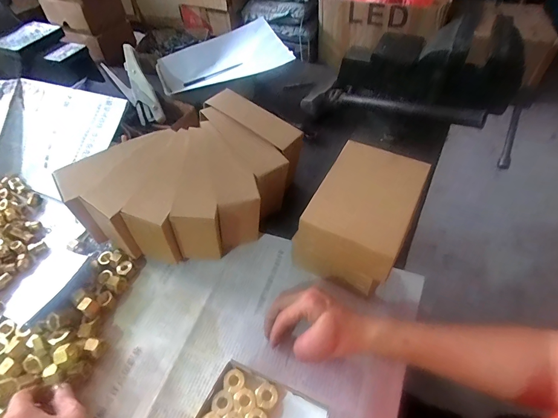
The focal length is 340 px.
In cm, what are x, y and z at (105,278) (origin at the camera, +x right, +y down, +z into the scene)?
(-24.7, 9.8, 48.4)

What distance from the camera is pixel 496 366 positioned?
378mm

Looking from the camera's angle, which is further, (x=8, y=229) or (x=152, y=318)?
(x=8, y=229)

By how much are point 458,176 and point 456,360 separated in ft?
4.540

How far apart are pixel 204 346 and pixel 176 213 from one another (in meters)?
0.172

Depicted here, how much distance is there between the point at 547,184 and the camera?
1.619 metres

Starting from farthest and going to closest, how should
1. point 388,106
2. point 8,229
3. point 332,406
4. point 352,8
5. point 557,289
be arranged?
point 352,8
point 557,289
point 388,106
point 8,229
point 332,406

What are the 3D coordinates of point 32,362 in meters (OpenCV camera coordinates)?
(-0.285, 0.178, 0.395)

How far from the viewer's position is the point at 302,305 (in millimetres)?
386

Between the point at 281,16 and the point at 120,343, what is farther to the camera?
the point at 281,16

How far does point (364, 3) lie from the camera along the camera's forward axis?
4.862 ft

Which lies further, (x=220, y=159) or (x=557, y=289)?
(x=557, y=289)

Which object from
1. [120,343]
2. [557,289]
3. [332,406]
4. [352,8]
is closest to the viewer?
[332,406]

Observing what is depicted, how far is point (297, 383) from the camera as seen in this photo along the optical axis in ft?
1.306

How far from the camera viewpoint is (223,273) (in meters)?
0.498

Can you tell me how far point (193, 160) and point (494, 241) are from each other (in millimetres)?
1131

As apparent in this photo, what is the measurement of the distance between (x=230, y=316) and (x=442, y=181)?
1455 millimetres

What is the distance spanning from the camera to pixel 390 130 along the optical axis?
0.642 metres

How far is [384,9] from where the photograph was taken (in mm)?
1437

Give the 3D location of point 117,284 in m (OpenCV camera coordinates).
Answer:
(-0.224, 0.104, 0.472)

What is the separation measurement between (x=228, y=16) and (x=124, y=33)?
99.8cm

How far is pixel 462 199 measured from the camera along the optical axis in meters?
1.693

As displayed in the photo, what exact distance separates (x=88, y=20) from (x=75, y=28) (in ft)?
0.165
